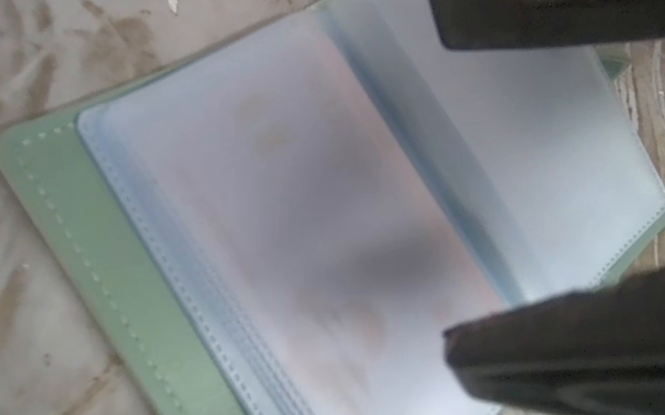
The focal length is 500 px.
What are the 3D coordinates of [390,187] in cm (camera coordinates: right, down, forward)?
(1.3, -0.3, 12.0)

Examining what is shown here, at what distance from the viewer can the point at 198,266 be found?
9.6 centimetres

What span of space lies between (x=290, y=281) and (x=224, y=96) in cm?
3.9

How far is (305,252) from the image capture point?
0.346 ft

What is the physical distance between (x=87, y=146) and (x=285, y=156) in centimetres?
4.0

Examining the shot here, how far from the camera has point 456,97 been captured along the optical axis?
136mm

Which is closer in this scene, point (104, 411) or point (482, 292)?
point (104, 411)

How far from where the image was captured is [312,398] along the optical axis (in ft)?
0.317

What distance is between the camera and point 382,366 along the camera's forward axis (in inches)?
4.12

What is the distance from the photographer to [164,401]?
0.090 meters

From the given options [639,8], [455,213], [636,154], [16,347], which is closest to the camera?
[16,347]

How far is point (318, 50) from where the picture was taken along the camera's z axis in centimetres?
12.3

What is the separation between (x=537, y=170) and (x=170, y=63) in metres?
0.096

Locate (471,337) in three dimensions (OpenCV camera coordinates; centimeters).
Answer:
(1.7, 1.5, 6.2)

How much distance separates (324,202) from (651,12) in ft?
0.228

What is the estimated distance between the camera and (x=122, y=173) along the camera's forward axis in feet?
0.314

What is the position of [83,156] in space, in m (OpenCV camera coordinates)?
(-0.048, -0.009, 0.096)

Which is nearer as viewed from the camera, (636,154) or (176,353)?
(176,353)

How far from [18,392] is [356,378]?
0.210ft

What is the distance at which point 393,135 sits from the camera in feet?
0.410

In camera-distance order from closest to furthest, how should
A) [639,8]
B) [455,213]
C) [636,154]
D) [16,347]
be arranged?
[16,347], [639,8], [455,213], [636,154]

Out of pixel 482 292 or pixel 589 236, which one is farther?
pixel 589 236
